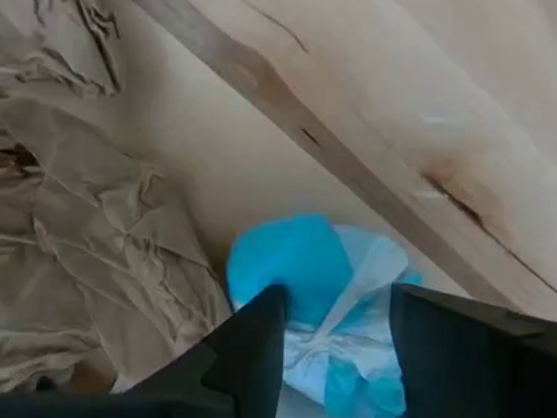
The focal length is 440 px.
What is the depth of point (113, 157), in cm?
10.7
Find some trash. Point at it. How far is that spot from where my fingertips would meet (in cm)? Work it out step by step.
Where the fingertips would meet: at (338, 300), depth ≈ 10.9 cm
Trash: at (337, 264), depth ≈ 11.4 cm
Ahead = object depth - fingertip depth = 11.4 - 10.9 = 0.5 cm
Right of the fingertips ≈ 0.0 cm
Down from the fingertips ≈ -0.9 cm
Total distance = sqrt(ahead^2 + right^2 + down^2) = sqrt(0.5^2 + 0.0^2 + (-0.9)^2) = 1.0 cm
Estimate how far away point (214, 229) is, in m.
0.129
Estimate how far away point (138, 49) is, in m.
0.114
